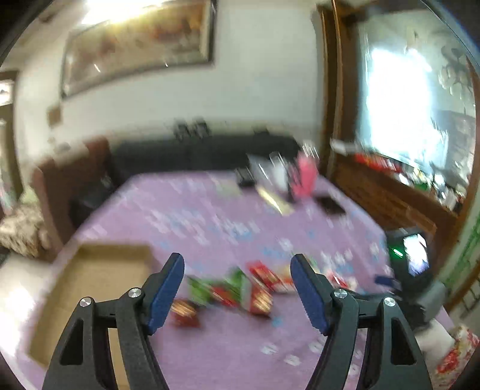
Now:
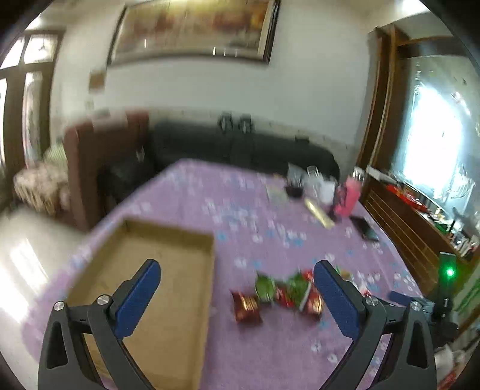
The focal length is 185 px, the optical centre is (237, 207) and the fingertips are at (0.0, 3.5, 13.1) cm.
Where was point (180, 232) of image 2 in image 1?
[123, 249]
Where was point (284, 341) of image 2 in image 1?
[231, 344]
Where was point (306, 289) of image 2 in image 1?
[242, 286]
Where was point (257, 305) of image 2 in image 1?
[195, 310]
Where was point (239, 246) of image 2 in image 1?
[182, 251]
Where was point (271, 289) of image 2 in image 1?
[204, 292]
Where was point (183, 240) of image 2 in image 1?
[126, 255]
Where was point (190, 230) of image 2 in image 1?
[130, 243]
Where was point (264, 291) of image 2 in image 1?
[198, 294]
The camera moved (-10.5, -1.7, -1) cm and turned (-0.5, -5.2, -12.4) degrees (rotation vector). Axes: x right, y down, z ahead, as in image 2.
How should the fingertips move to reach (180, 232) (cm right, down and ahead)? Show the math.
Same point in image 1: (123, 249)
Lens distortion: too large to triangulate
Depth ~ 34.6 cm
Right of the camera ~ -11.0 cm
Down from the camera ~ 5.0 cm
Offset = (right, down, depth) - fingertips = (-11.0, 5.0, 34.6) - (0.0, 3.5, 13.1) = (-11.0, 1.5, 21.5) cm
If I closed now, would that point be between the fingertips? no
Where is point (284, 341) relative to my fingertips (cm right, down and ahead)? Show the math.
Same point in image 1: (231, 344)
Lens distortion: too large to triangulate
Depth ~ 21.7 cm
Right of the camera ~ 7.1 cm
Down from the camera ~ 20.1 cm
Offset = (right, down, depth) - fingertips = (7.1, 20.1, 21.7) - (0.0, 3.5, 13.1) = (7.1, 16.6, 8.6) cm
If I closed now, would that point be between the fingertips? no
